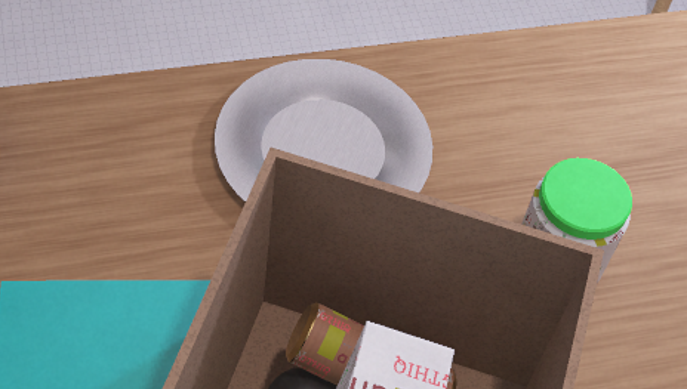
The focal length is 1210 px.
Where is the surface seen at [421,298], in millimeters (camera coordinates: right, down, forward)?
(65, 86, 1002)

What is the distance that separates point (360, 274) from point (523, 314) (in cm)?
13.7

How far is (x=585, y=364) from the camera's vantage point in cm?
108.6

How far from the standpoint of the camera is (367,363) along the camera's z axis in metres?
0.760

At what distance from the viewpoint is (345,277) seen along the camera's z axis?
1.013 m

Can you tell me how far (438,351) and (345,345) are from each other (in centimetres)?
18.8

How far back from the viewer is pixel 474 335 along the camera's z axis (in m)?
1.022

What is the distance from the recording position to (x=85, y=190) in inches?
44.94

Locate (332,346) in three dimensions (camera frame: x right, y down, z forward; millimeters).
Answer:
(-9, 120, 950)

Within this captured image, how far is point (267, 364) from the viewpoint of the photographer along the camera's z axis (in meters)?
1.050

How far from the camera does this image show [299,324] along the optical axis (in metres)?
0.978

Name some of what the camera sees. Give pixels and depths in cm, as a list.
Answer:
- plate [323, 124]: 121.1 cm

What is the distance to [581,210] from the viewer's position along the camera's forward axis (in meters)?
1.046
